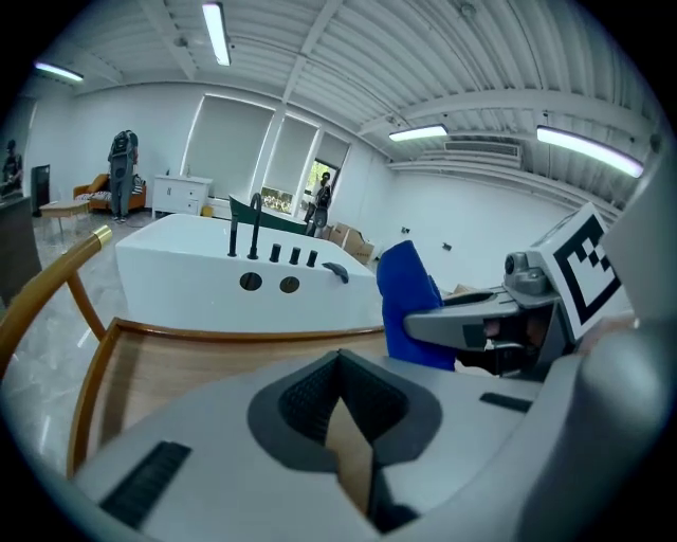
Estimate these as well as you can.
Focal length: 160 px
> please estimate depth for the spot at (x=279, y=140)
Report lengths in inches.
106.5 in
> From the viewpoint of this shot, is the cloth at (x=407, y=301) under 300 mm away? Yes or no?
yes
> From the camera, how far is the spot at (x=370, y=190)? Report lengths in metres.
3.993 m
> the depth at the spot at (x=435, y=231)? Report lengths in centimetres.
306.5 cm
